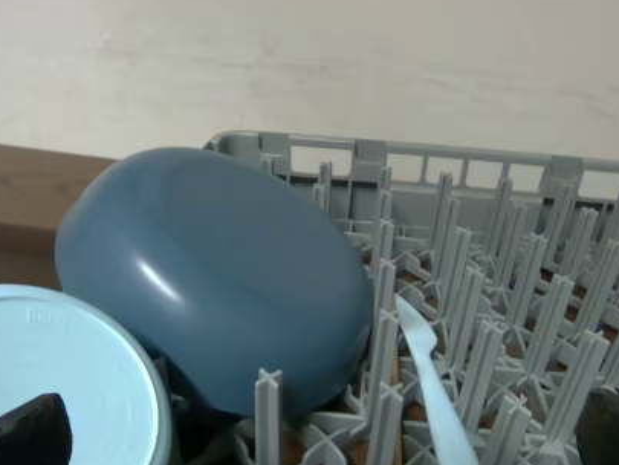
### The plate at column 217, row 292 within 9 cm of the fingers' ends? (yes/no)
No.

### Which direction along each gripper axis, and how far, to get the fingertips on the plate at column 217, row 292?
5.4 cm left, then 4.7 cm down, then 14.0 cm forward.

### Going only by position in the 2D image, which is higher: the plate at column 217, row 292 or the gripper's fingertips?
The plate at column 217, row 292.

